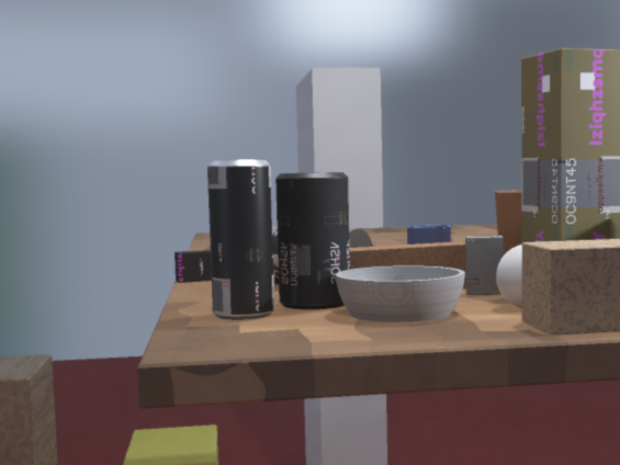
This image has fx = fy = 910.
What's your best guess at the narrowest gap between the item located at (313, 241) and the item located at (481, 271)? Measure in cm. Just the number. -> 11.8
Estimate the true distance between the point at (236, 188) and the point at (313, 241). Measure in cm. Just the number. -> 9.1
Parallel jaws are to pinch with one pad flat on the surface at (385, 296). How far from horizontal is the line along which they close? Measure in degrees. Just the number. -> 15
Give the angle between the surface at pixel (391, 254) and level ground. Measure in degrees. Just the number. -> 89
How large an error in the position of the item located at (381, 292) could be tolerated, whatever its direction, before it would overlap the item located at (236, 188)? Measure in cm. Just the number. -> 5.4
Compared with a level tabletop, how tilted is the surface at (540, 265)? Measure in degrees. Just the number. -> 90
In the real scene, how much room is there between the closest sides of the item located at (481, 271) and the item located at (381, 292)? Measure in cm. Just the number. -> 6.6
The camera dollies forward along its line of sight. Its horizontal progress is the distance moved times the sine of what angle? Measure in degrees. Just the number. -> 86
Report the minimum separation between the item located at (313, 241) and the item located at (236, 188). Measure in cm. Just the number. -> 2.0
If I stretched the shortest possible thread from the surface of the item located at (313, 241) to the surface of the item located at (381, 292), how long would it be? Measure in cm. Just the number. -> 0.9
